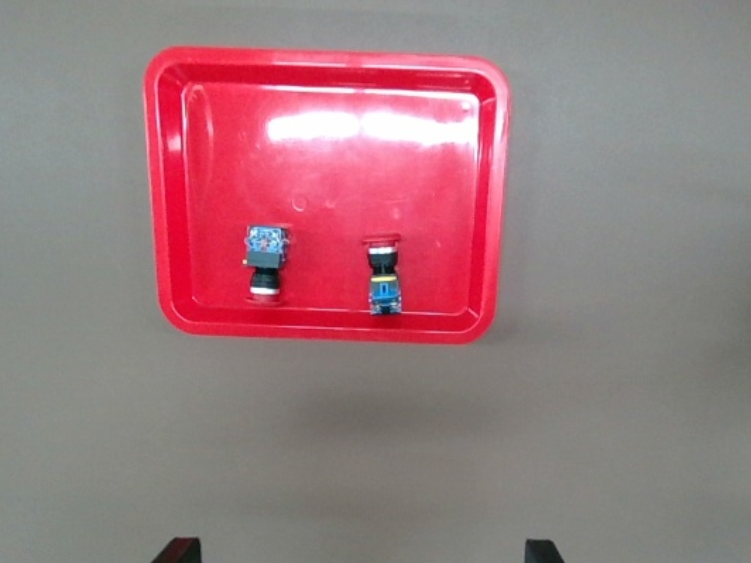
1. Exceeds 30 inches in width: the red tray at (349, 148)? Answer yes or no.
no
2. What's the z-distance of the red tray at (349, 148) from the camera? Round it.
21 inches
